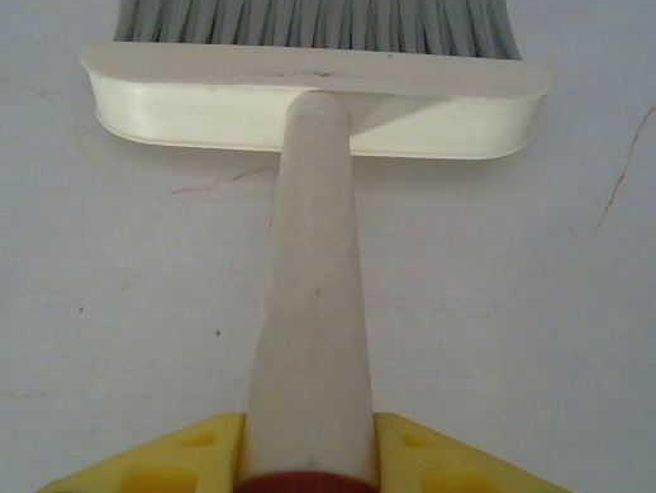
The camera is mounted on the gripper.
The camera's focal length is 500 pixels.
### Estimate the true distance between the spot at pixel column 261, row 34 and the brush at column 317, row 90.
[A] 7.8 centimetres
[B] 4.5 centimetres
B

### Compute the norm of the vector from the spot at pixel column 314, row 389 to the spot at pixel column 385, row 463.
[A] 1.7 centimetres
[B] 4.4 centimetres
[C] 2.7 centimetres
A

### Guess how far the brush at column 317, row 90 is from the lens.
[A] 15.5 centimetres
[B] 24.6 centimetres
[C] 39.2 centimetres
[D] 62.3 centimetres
A

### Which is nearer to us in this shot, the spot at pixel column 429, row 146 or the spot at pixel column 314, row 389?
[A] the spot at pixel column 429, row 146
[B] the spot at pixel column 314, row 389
B

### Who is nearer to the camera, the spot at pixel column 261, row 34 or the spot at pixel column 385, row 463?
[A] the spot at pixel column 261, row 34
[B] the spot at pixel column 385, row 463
B

